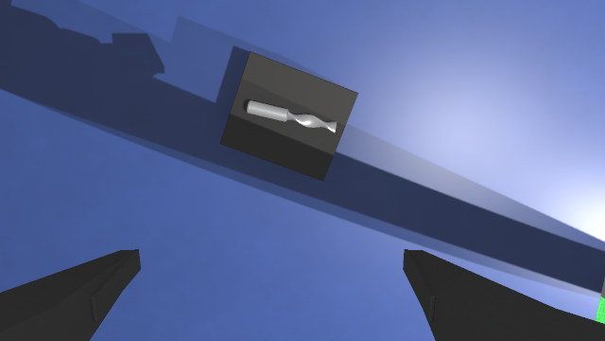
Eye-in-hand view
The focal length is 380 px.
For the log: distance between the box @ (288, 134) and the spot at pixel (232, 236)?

Just about 15.6 centimetres.

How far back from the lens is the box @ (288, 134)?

About 39.2 centimetres from the camera.

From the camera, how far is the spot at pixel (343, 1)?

That's 40.6 centimetres.

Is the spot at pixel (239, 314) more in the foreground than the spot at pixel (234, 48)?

no

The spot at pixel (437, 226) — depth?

Approximately 46.6 centimetres.

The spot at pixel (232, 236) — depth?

It's 46.8 centimetres away.

